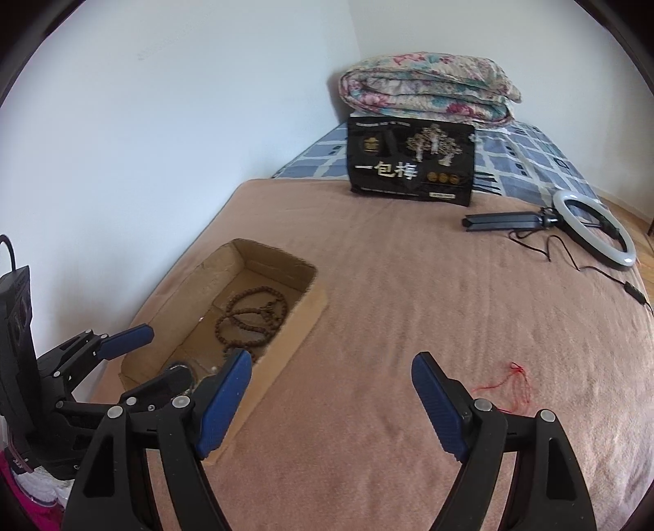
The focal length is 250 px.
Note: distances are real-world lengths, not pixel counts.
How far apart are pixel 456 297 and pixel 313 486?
270 millimetres

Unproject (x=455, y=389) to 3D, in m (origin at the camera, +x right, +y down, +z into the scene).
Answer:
(0.046, 0.038, 0.078)

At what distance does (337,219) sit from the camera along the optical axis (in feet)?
1.426

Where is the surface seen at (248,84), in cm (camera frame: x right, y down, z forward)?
(-21.8, -53.6, 49.3)

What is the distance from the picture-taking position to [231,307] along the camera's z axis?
1.096 ft

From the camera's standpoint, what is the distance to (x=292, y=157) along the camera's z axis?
0.748 m

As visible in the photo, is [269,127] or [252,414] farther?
[269,127]

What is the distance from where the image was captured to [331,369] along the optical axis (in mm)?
261

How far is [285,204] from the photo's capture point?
50.3 centimetres

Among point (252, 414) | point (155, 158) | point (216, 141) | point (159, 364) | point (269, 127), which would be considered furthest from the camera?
point (269, 127)

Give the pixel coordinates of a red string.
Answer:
[515, 384]

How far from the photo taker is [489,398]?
0.652 feet

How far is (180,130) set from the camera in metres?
0.386

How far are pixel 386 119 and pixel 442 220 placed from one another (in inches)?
8.03

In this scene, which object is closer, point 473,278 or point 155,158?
point 473,278

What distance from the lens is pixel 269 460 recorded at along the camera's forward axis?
0.669 feet

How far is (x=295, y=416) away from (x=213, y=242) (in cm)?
38.0

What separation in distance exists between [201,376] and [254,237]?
0.269 m
